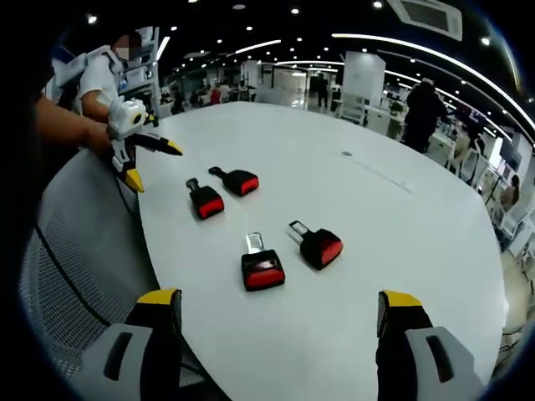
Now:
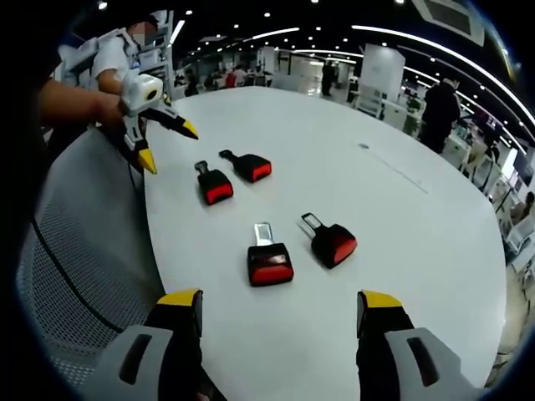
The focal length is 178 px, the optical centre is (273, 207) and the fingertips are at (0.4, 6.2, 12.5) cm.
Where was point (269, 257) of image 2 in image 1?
[261, 263]
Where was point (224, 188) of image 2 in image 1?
[215, 203]
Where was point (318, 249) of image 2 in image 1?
[307, 253]
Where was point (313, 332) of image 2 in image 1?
[308, 331]
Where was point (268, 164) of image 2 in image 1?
[255, 179]
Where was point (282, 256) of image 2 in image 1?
[274, 261]
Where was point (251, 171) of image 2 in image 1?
[239, 186]
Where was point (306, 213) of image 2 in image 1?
[293, 221]
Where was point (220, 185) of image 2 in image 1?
[211, 200]
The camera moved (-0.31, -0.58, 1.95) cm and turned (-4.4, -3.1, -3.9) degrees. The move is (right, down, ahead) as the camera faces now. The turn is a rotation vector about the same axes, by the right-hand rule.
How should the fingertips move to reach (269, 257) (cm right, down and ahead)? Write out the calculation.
Same point in image 1: (261, 263)
Lens distortion: small
Corrected for the turn = (261, 263) rotated by (4.4, 3.1, 3.9) degrees = (268, 248)
Parallax in y = 248 - 257 = -9 px, too small to triangulate
Estimated depth ~ 20.1 cm
Right of the camera ~ -0.4 cm
Down from the camera ~ 5.9 cm
Offset = (right, down, depth) - fingertips = (-0.4, 5.9, 20.1) - (0.4, 6.2, 12.5) = (-0.8, -0.3, 7.6) cm
Is that point where the fingertips would close? no
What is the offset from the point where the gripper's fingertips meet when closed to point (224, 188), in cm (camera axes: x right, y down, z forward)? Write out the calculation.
Same point in image 1: (215, 203)
Lens distortion: small
Corrected for the turn = (215, 203) rotated by (4.4, 3.1, 3.9) degrees = (226, 186)
Parallax in x = 226 - 224 = 2 px, too small to triangulate
Estimated depth ~ 28.9 cm
Right of the camera ~ -8.1 cm
Down from the camera ~ -3.2 cm
Offset = (right, down, depth) - fingertips = (-8.1, -3.2, 28.9) - (0.4, 6.2, 12.5) = (-8.5, -9.4, 16.4) cm
Is that point where the fingertips would close? no
